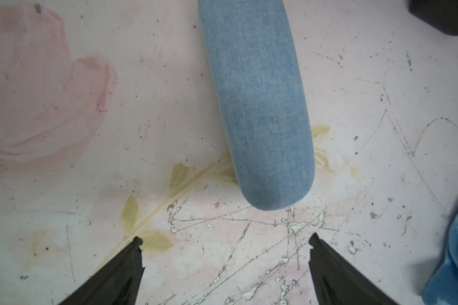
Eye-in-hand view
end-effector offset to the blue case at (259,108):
2.0 centimeters to the right, 6.1 centimeters up, 5.1 centimeters forward
